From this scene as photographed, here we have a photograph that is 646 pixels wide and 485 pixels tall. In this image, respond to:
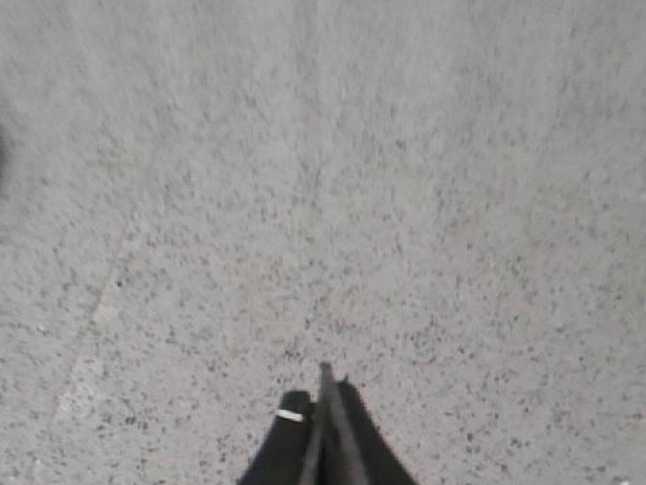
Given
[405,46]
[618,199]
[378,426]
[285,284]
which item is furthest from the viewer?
[405,46]

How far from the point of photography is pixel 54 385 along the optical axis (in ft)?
0.860

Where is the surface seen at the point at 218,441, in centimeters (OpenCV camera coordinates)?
(-3.7, 7.0, 24.4)

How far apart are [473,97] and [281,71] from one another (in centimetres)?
10.9

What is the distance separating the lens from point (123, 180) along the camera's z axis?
0.339m

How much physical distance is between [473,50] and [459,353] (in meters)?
0.209

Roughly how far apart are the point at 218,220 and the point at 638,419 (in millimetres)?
187

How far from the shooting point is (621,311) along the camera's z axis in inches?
10.90

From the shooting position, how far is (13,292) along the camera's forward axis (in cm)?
29.3

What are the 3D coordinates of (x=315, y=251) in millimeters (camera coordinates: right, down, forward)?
(-3, 4, 304)

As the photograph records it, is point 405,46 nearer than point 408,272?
No

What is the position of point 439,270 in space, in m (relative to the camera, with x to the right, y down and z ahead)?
(0.049, 0.012, 0.294)

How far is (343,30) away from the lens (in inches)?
16.75

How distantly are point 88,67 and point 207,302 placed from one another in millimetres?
197

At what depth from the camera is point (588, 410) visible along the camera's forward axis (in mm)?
248

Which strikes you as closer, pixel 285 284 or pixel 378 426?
pixel 378 426

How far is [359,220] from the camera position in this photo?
0.316 m

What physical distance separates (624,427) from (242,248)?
0.164 m

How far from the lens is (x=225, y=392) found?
257 mm

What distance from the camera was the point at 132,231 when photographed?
31.6 centimetres

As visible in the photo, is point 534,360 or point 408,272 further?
point 408,272

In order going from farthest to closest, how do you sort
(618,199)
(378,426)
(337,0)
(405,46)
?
(337,0) > (405,46) > (618,199) > (378,426)

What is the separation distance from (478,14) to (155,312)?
0.906 ft
